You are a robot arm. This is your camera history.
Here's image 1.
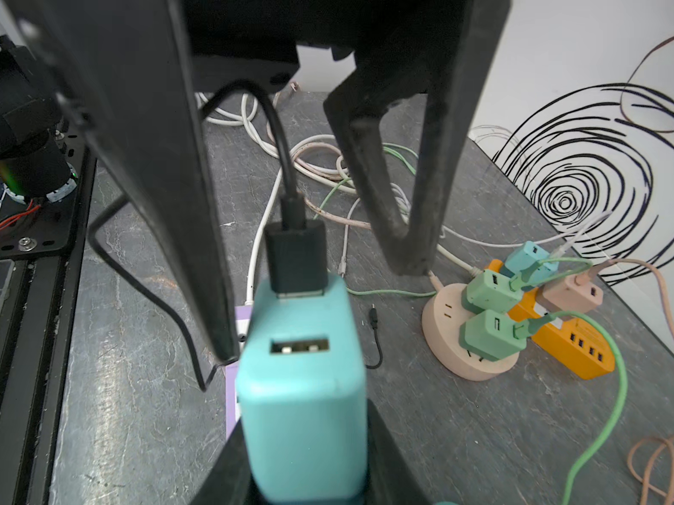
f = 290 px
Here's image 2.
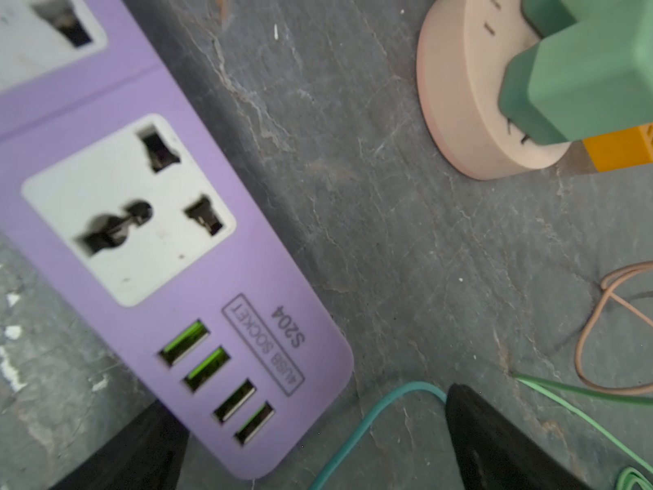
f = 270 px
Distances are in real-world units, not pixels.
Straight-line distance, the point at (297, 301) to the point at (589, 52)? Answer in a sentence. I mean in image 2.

The actual distance between the point at (297, 301) and the point at (589, 52) is close to 5.1 inches.

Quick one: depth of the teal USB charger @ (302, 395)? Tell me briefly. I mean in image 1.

The depth of the teal USB charger @ (302, 395) is 2.0 inches.

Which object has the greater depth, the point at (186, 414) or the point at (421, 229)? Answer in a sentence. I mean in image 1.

Between the point at (186, 414) and the point at (421, 229), the more distant from the lens is the point at (186, 414).

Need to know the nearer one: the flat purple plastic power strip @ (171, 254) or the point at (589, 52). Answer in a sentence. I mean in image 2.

Of the flat purple plastic power strip @ (171, 254) and the point at (589, 52), the lower depth value goes to the flat purple plastic power strip @ (171, 254).

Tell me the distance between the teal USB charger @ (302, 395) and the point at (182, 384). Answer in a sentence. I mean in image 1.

The point at (182, 384) lies at a distance from the teal USB charger @ (302, 395) of about 10.3 inches.

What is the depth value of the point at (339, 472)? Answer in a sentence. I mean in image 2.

In camera coordinates, the point at (339, 472) has a depth of 5.1 inches.

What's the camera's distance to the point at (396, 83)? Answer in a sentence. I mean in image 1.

The distance from the camera to the point at (396, 83) is 3.7 inches.

